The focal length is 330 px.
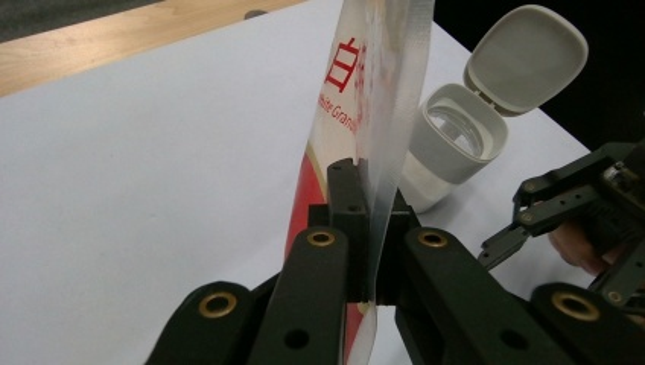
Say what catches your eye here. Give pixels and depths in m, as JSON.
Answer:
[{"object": "open tub", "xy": [448, 143], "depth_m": 0.254}]

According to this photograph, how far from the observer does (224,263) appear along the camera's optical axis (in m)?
0.261

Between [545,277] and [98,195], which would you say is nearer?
[98,195]

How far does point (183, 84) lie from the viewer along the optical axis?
33.5 cm

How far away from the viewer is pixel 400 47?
70mm

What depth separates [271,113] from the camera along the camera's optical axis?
13.75 inches

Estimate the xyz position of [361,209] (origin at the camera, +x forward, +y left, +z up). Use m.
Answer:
(0.085, -0.010, -0.007)

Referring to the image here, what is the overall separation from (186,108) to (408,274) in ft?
1.004

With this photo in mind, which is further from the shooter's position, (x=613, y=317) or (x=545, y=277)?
(x=545, y=277)

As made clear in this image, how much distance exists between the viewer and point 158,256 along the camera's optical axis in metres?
0.250

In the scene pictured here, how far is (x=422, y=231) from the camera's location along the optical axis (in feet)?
0.256

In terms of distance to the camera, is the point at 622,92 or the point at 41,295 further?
the point at 622,92

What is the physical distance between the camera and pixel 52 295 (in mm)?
218

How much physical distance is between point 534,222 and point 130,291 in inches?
10.99

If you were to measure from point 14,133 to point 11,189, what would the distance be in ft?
0.170

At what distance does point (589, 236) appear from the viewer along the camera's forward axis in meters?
0.220

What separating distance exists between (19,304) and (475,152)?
360 millimetres

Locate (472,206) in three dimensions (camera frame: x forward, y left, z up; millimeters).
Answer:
(367, -167, -26)
